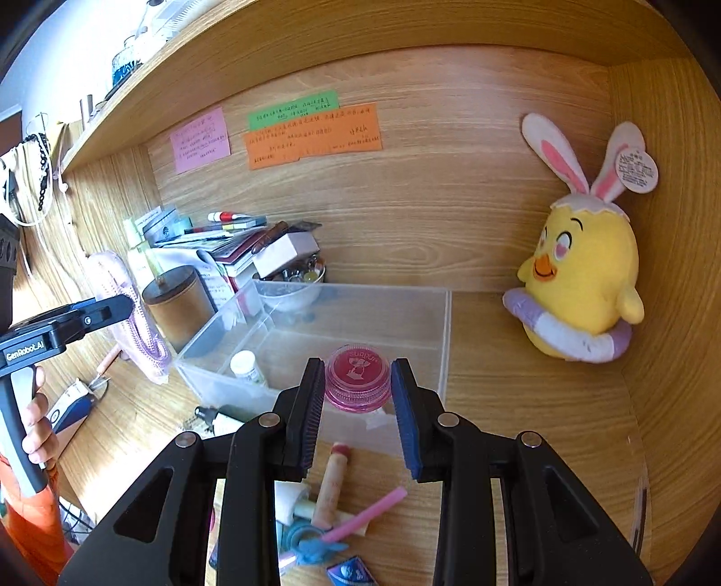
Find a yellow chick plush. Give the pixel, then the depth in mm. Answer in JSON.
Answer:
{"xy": [581, 288], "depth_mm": 190}

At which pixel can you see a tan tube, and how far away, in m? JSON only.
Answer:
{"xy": [331, 486], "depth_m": 0.182}

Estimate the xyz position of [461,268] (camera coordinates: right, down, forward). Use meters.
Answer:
(0.152, -0.045, 0.378)

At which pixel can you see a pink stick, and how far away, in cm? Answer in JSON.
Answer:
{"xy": [365, 515], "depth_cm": 15.4}

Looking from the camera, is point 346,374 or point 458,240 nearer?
point 346,374

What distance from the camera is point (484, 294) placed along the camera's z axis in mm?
382

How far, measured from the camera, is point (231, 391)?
0.733ft

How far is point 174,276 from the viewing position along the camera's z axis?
329 mm

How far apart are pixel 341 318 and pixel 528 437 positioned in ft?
0.949

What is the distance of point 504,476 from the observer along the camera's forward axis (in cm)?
5.8

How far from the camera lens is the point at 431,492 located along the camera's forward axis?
17.9 centimetres

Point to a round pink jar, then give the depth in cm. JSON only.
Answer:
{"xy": [358, 376], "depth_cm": 12.2}

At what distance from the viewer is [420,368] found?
29.5 cm

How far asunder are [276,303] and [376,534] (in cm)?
30.1

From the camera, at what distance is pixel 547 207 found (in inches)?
11.25

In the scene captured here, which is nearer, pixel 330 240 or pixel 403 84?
pixel 403 84

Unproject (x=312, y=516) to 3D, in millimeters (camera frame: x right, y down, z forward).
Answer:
(-31, 161, 160)

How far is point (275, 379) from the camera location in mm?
311

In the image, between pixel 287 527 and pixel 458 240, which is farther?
pixel 458 240

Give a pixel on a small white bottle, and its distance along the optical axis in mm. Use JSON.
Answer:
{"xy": [245, 366], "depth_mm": 258}

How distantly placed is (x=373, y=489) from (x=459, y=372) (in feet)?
0.501

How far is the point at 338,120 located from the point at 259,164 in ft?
0.472
